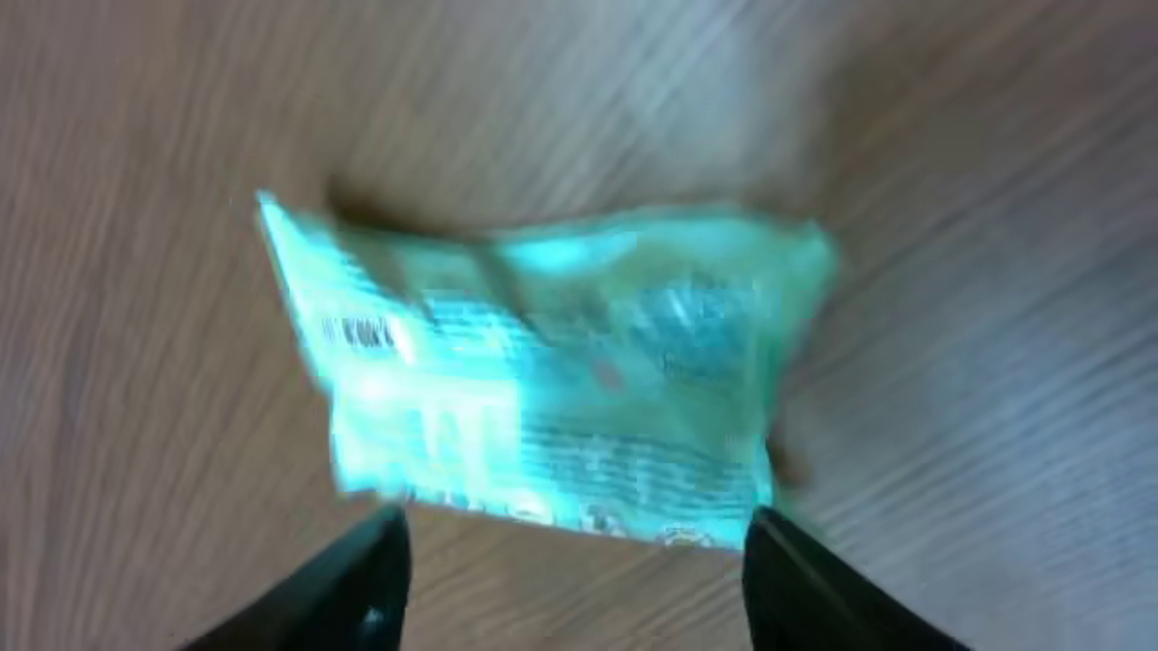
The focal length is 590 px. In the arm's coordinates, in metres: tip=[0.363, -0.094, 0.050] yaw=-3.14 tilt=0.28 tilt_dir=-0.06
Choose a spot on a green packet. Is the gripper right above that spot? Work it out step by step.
Green packet: pixel (549, 360)
Spot straight below the gripper: (629, 398)
Gap right in the image ≈ -0.019 m
Gap up in the image ≈ 0.007 m
Image right, in the arm's axes = (cos(yaw), sin(yaw)) = (cos(-3.14), sin(-3.14)) = (-1.000, -0.002)
Image up, in the arm's axes = (-sin(yaw), cos(yaw)) = (0.002, -1.000)
Move = gap right · image right + gap up · image up = -0.019 · (-1.000, -0.002) + 0.007 · (0.002, -1.000) = (0.019, -0.007) m
Target = tip + move = (0.363, -0.094) + (0.019, -0.007) = (0.382, -0.101) m
Distance to move = √(0.019² + (-0.007)²) = 0.02025 m
Lined up (within 0.02 m)? 0.02025 ≥ 0.02, so no
